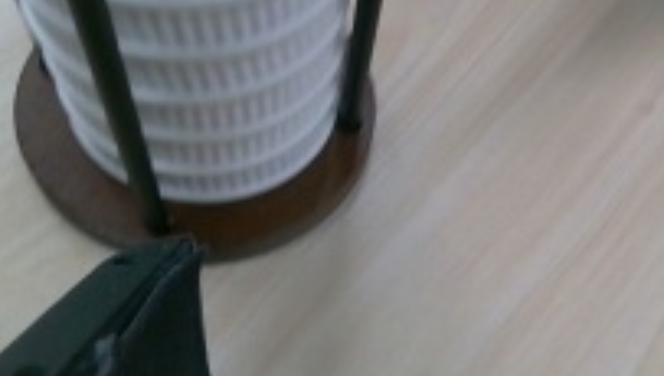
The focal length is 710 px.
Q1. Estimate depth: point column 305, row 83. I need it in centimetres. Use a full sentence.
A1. The camera sees point column 305, row 83 at a depth of 17.9 cm.

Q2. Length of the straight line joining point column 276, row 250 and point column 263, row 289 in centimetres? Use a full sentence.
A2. Point column 276, row 250 and point column 263, row 289 sit about 1.3 cm from each other.

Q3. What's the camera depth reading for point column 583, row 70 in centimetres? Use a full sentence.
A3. Seen from the camera, point column 583, row 70 lies at a depth of 26.2 cm.

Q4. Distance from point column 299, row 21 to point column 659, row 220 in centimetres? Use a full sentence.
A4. The straight-line distance between point column 659, row 220 and point column 299, row 21 is 14.4 cm.

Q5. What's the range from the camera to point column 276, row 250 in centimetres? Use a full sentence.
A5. Point column 276, row 250 appears at a camera distance of 21.3 cm.

